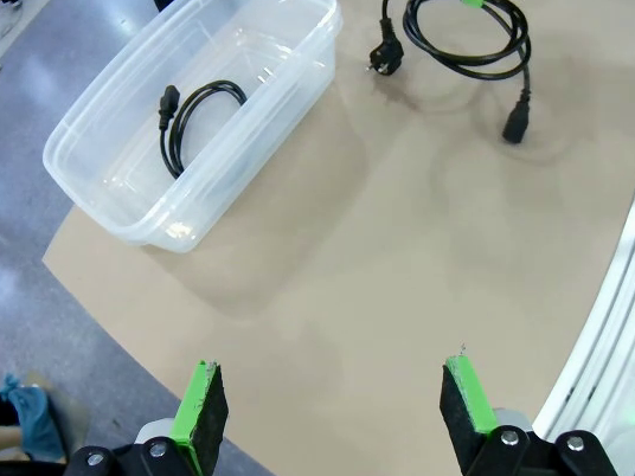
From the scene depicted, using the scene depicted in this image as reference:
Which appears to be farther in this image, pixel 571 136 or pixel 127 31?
pixel 127 31

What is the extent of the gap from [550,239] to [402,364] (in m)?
0.201

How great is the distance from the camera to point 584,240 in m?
0.393

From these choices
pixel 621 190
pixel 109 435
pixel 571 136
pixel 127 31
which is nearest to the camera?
pixel 621 190

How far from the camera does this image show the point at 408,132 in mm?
468

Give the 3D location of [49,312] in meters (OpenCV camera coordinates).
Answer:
(-1.123, 0.292, 1.532)

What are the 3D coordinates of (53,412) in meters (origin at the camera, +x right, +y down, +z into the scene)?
(-1.057, 0.674, 1.380)

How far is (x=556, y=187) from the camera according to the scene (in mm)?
417

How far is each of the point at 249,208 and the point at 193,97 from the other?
0.546 ft

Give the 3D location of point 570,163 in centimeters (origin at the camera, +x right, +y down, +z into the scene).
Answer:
(28.4, -8.8, 42.3)

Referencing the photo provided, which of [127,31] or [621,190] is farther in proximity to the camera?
[127,31]

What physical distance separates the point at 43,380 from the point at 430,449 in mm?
1679

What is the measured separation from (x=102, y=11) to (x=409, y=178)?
2660 mm

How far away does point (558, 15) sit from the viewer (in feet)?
1.630

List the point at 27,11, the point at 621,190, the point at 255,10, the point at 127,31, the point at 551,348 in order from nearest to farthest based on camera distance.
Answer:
the point at 551,348 < the point at 621,190 < the point at 255,10 < the point at 127,31 < the point at 27,11

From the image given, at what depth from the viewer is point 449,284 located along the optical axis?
40.5 centimetres

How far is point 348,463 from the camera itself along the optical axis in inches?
14.40

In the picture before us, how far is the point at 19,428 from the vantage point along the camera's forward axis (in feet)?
3.833

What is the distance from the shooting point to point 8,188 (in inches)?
72.61

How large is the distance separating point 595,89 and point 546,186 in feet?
0.580

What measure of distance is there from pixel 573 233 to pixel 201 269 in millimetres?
402

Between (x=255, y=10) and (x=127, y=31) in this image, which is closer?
(x=255, y=10)

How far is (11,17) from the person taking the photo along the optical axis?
8.498 feet
